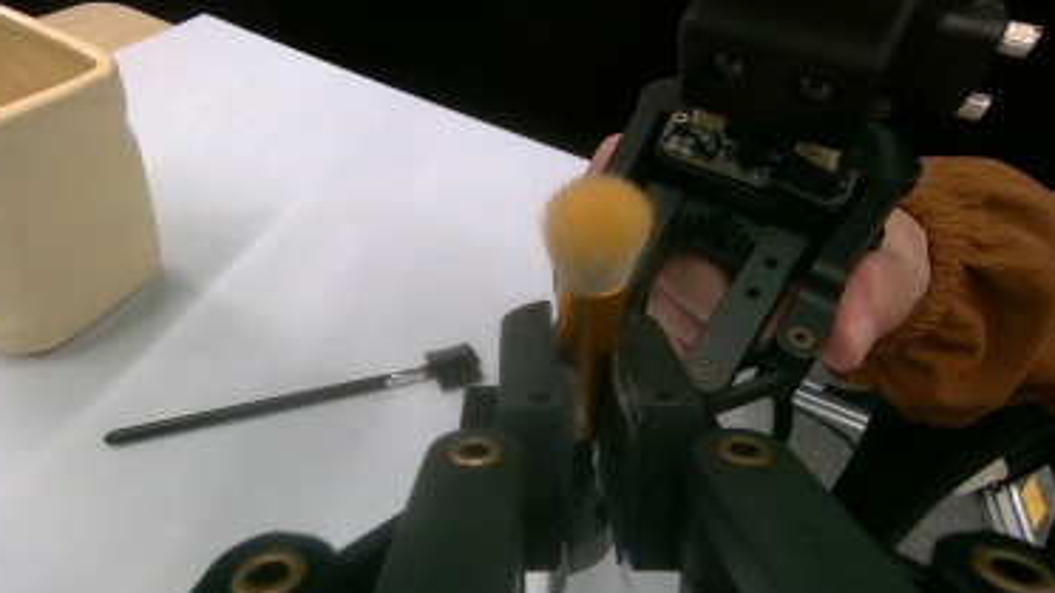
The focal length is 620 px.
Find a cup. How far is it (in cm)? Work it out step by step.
Location: (38, 248)
Endpoints: (38, 24), (38, 350)
Span in the image = 350 - 24 = 326 px
True span ≈ 12.9 cm
Distance = focal length × true span / span in the image = 620 × 12.9 / 326 = 24.5 cm
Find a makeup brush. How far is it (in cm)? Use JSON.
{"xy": [611, 222], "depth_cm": 7.0}
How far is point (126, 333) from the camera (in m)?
0.278
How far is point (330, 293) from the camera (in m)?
0.324
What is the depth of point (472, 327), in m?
0.332
